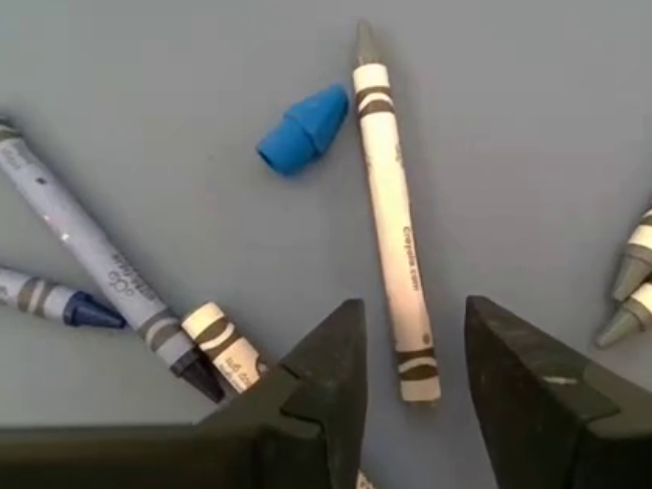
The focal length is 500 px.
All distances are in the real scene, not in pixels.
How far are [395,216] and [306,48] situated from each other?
4.8cm

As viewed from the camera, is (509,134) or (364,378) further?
(509,134)

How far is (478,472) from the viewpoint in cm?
11.0

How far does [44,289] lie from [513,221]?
0.355ft

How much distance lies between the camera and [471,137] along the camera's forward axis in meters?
0.119

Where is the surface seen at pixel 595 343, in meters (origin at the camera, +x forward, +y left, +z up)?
(0.111, -0.062, -0.023)

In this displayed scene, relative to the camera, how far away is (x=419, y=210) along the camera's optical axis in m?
0.118

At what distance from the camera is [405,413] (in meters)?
0.113

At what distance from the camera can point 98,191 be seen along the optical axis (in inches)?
4.94

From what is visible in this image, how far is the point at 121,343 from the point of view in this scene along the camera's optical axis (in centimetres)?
12.1

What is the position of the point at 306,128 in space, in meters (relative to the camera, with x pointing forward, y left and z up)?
(0.113, 0.004, 0.026)

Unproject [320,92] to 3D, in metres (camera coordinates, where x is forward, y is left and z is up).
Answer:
(0.119, 0.001, 0.036)

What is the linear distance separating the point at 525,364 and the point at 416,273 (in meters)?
0.043

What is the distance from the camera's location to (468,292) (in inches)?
4.53

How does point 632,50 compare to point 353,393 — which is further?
point 632,50

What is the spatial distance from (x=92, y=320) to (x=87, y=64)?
63mm

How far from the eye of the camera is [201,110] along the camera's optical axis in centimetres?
12.6

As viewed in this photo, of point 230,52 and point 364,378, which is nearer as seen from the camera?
point 364,378

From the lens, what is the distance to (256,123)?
12.4 centimetres

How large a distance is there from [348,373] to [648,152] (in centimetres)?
9.4

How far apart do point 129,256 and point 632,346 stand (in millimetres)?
119
